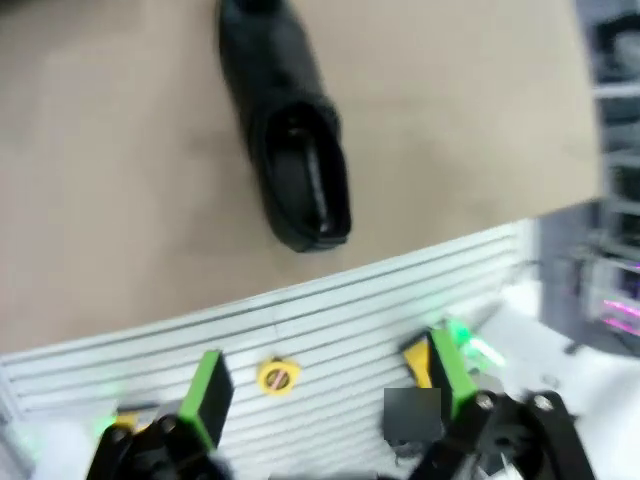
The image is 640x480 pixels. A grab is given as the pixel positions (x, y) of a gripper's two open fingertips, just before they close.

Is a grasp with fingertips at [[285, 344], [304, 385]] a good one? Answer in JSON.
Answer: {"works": false, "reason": "slips"}

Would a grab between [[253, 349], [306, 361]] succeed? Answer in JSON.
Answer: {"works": false, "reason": "slips"}

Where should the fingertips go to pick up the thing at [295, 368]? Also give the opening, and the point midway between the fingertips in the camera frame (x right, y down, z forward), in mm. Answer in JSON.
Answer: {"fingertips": [[250, 380], [303, 362]], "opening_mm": 88, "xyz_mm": [-68, 196, 542]}

